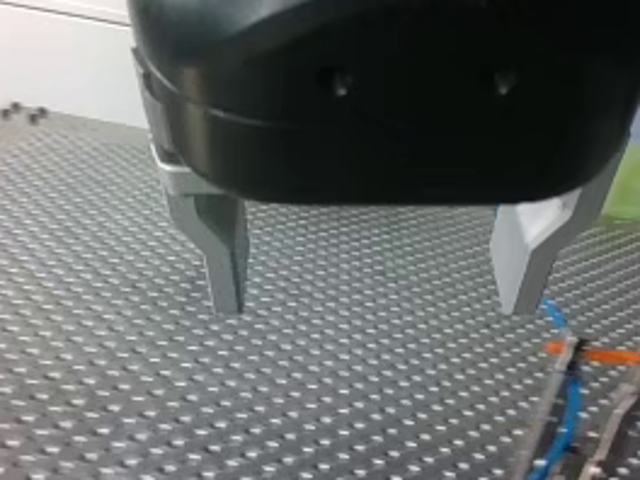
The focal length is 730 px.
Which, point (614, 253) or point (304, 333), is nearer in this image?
point (304, 333)

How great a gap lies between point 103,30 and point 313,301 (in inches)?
35.53

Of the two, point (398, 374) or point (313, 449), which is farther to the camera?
point (398, 374)

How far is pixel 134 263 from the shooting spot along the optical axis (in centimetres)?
57.0

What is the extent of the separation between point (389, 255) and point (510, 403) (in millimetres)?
211

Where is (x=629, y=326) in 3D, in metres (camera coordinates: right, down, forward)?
(0.258, 0.072, 0.616)

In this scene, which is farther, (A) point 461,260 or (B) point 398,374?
(A) point 461,260

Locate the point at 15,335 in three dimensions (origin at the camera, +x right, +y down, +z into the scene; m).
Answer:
(-0.190, 0.060, 0.459)

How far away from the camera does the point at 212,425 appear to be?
41.5cm

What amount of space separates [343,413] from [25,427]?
0.179 metres

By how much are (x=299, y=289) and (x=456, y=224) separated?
0.248 meters

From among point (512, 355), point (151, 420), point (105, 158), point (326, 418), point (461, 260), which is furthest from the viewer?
point (105, 158)

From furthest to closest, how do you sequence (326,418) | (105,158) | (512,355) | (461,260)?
(105,158) → (461,260) → (512,355) → (326,418)

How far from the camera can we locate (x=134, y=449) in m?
0.385

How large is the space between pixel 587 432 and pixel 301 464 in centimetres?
19.5

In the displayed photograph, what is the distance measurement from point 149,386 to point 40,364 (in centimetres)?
6.7

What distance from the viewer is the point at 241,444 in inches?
15.84

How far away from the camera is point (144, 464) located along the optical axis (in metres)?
0.377

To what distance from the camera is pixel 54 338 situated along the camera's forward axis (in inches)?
18.21

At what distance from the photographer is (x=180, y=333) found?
19.37 inches

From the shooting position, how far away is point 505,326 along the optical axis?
57.9cm

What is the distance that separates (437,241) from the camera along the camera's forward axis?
0.711 metres

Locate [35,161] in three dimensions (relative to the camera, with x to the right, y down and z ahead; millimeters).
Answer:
(-276, -76, 719)
